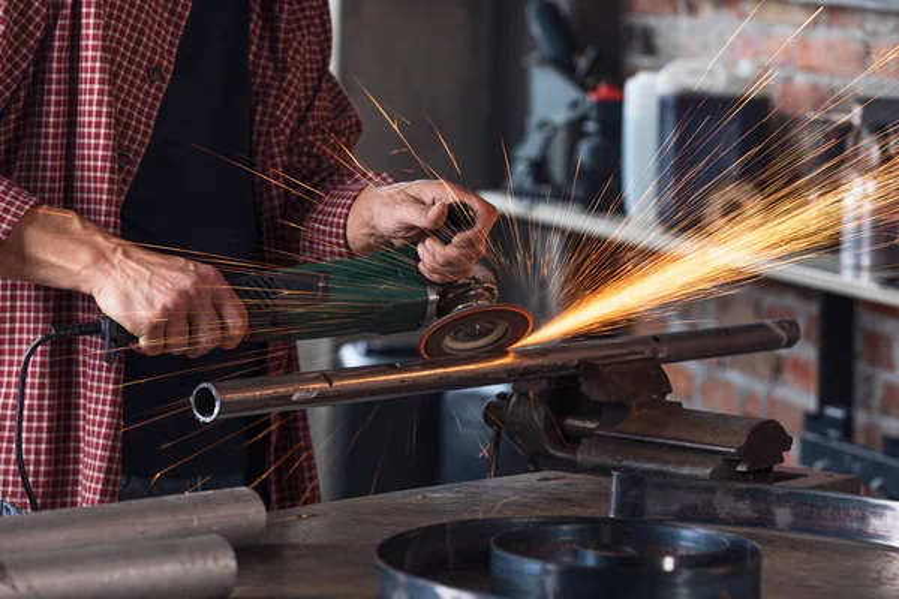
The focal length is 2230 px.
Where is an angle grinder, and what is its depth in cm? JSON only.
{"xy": [372, 301], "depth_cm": 228.4}
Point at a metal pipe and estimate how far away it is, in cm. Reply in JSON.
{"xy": [474, 370], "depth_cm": 218.0}
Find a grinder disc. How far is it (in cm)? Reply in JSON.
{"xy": [475, 331], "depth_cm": 226.2}
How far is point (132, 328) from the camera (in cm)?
221.5
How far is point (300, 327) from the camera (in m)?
2.25
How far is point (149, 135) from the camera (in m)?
2.42
